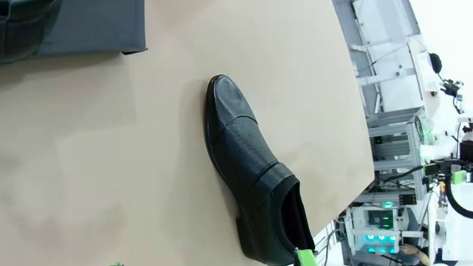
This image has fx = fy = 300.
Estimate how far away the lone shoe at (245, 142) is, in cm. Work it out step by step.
Actual size: about 26.7 cm
Edge pixels: (222, 75), (287, 265)
Size in the image = sqrt((287 - 222)^2 + (265 - 75)^2) = 201 px
Distance from the camera = focal length * actual size / size in the image = 300 * 26.7 / 201 = 39.9 cm
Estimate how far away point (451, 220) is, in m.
1.856
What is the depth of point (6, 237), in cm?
24.1
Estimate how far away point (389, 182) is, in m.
2.366
